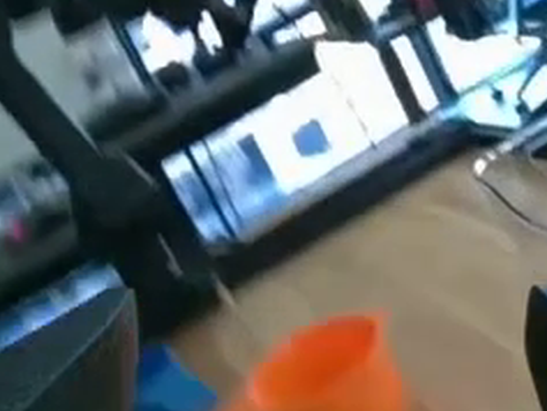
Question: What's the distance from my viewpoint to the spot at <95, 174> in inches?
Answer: Approximately 28 inches

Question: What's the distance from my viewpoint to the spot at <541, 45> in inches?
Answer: Approximately 135 inches

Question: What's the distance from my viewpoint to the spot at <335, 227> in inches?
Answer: Approximately 31 inches

